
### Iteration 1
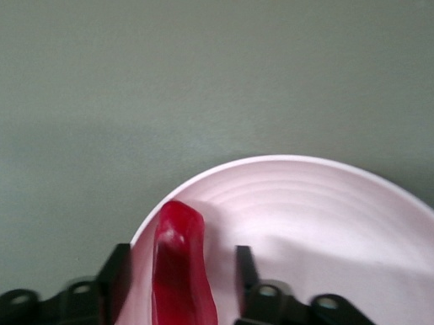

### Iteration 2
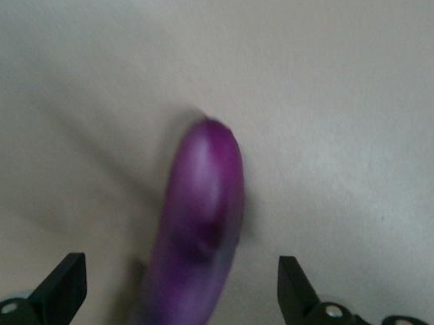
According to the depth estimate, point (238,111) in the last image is 7 inches from the camera.

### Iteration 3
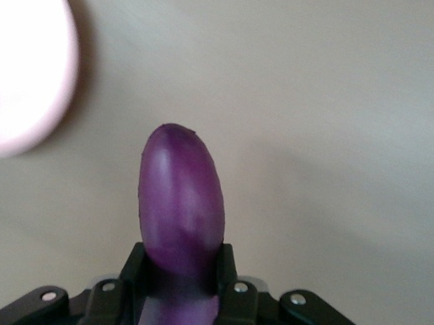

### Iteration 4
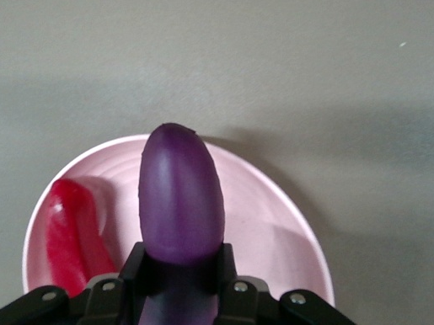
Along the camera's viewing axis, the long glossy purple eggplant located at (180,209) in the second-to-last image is 5 inches out.

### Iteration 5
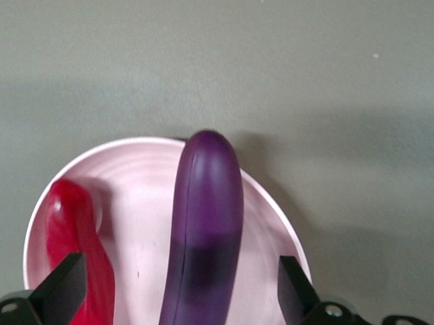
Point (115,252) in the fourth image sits 9 inches from the camera.
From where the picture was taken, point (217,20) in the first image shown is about 8 inches away.
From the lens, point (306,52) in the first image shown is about 8 inches away.
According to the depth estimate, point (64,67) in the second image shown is 6 inches from the camera.
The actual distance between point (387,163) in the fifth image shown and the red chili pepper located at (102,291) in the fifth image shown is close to 8 inches.
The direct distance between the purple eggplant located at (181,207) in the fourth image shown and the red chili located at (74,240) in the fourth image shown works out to 4 inches.
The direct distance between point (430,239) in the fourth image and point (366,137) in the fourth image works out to 3 inches.
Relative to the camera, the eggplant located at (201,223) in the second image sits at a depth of 6 inches.
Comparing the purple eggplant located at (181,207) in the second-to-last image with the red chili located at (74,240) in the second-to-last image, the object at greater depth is the red chili.
